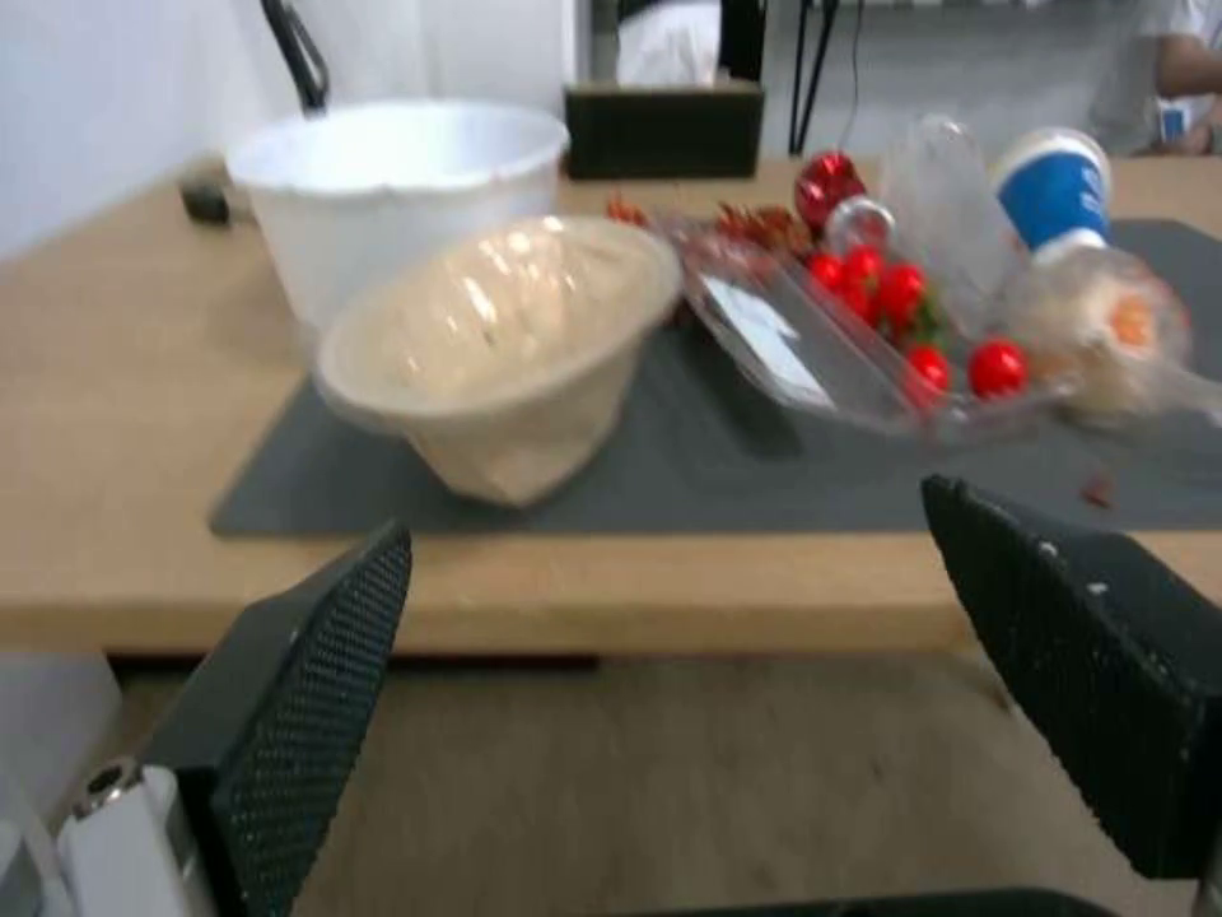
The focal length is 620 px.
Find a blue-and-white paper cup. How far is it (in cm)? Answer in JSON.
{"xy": [1054, 176], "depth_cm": 42.6}
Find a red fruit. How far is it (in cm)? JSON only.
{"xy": [999, 361], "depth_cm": 33.3}
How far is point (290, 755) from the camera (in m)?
0.079
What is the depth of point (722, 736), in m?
1.056
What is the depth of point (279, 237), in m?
0.350
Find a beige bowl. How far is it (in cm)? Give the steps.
Pixel: (498, 352)
Opposite edges: (415, 269), (619, 406)
Apparent size = sqrt((619 - 415)**2 + (406 - 269)**2) = 246 px
True size ~ 12.1 cm
Distance from the camera = focal length * true size / apparent size = 620 * 12.1 / 246 = 30.5 cm
